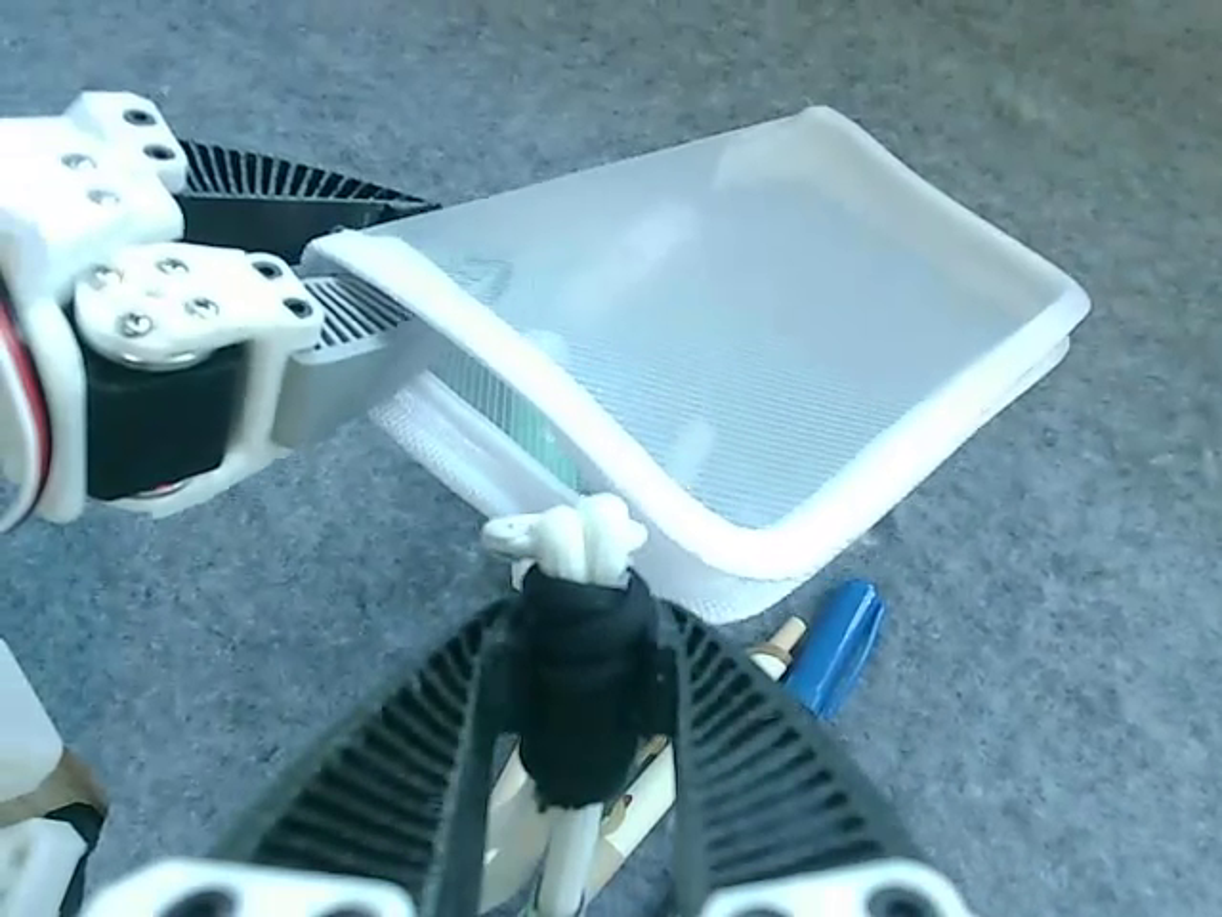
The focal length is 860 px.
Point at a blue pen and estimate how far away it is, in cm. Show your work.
Pixel: (831, 640)
Edges: (807, 628), (866, 660)
Span in pixels = √((866 − 807)² + (660 − 628)²) = 67 px
True span ≈ 1.8 cm
Distance from the camera = focal length × true span / span in pixels = 860 × 1.8 / 67 = 23.1 cm
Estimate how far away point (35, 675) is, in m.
0.243
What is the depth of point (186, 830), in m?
0.223
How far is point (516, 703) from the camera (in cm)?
11.5
